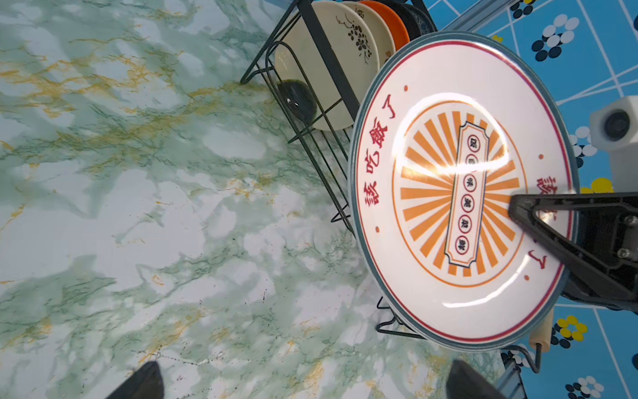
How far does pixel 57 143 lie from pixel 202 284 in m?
0.179

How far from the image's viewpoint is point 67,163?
0.255m

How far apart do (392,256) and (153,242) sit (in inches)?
9.16

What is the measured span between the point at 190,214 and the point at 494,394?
0.303 metres

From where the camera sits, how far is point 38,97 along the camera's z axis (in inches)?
10.02

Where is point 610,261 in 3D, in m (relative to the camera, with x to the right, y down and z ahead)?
(0.182, 0.037, 0.202)

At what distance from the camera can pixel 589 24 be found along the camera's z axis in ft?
2.020

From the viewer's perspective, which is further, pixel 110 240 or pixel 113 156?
pixel 113 156

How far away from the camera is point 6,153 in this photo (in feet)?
0.754

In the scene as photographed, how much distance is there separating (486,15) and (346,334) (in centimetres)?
73.4

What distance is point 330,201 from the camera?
1.547 ft

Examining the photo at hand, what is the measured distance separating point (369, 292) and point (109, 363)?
1.137 feet

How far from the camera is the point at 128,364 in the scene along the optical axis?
245 millimetres

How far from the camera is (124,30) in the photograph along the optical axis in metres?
0.326

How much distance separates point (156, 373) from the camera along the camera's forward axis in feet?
0.297

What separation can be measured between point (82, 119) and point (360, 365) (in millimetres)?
428

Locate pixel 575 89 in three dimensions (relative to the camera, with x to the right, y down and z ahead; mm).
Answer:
(503, -201, 638)

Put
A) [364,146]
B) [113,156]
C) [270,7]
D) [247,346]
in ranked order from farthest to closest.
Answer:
[270,7] → [247,346] → [113,156] → [364,146]

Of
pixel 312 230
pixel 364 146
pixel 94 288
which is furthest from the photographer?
pixel 312 230

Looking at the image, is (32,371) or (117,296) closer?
(32,371)

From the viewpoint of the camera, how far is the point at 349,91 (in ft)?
1.005

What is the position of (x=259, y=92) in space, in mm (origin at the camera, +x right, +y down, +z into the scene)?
(-88, -145, 437)

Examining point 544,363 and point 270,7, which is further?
point 544,363
